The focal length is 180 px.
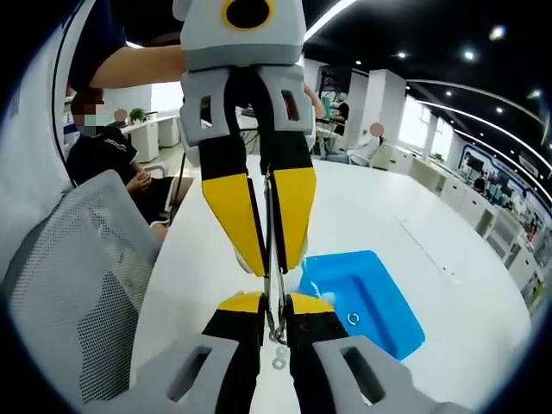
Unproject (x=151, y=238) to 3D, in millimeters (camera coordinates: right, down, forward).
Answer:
(-216, 47, 256)

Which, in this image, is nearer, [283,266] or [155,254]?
[283,266]

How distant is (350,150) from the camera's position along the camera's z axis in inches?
83.30

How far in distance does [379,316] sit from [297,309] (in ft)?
0.67

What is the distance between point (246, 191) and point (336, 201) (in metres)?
0.45

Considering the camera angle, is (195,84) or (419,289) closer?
(195,84)

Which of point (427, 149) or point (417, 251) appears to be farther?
point (427, 149)

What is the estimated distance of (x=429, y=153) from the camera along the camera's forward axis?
3.73m

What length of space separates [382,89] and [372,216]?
13.917 feet

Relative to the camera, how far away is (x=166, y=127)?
10.224 feet

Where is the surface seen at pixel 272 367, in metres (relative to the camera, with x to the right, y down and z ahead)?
(-0.006, 0.172, 0.145)

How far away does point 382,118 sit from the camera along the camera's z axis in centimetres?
326.3

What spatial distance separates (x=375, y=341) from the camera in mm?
169

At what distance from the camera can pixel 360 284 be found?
25.3 cm

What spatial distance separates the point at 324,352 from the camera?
0.05 m

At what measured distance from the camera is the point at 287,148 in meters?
0.09

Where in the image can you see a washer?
(278, 357)
